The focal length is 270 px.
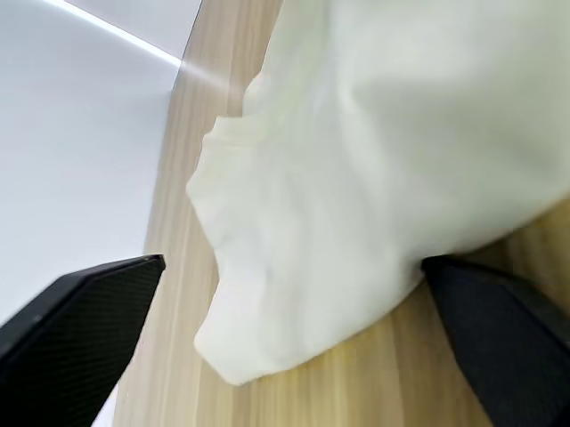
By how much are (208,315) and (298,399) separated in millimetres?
104

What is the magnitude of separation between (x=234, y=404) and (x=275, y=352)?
0.07 meters

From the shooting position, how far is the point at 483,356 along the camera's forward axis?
0.213ft

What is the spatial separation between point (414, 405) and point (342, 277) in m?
0.05

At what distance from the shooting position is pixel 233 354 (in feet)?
0.56

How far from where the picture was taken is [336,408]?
114 mm

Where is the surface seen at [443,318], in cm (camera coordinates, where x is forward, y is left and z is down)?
(7.7, -4.4, 2.4)

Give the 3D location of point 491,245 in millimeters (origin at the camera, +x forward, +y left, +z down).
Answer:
(79, -59, 4)

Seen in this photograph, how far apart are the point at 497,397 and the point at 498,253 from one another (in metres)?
0.04

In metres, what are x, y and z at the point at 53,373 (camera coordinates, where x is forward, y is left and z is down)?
(0.051, 0.045, 0.027)

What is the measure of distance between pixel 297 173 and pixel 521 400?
127 mm

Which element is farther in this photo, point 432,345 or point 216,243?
point 216,243

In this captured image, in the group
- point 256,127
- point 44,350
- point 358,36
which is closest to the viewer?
point 44,350

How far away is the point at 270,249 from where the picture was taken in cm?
16.1

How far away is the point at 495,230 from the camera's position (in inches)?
3.26

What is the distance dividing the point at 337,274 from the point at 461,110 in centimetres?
7.4

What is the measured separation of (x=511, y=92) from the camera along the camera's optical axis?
79 mm

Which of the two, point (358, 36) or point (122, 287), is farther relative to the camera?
point (358, 36)

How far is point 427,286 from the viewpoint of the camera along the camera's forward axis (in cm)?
8.5

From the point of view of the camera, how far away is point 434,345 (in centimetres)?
9.0

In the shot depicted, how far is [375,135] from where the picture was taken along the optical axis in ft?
0.30

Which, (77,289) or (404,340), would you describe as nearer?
(77,289)

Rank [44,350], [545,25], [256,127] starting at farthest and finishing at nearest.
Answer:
[256,127], [545,25], [44,350]
